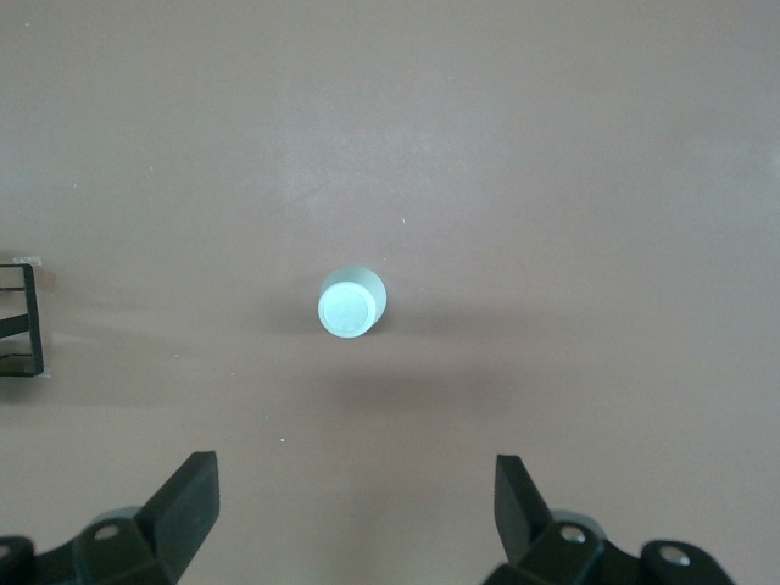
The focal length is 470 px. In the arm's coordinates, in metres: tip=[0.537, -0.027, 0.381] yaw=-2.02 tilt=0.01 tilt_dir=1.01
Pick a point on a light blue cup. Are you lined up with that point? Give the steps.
Light blue cup: pixel (354, 297)
Where the gripper would land: (382, 311)
Gap right in the image: about -0.026 m
Gap up in the image: about 0.023 m
Image right, in the arm's axes = (cos(yaw), sin(yaw)) = (cos(-2.02), sin(-2.02)) = (-0.434, -0.901)
Image up, in the arm's axes = (-sin(yaw), cos(yaw)) = (0.901, -0.434)
Move = gap right * image right + gap up * image up = -0.026 * (-0.434, -0.901) + 0.023 * (0.901, -0.434) = (0.032, 0.013) m
Target = tip + move = (0.537, -0.027) + (0.032, 0.013) = (0.569, -0.014) m
Length of the move = sqrt(0.032^2 + 0.013^2) = 0.035 m
Lined up (within 0.02 m)? 0.035 >= 0.02, so no
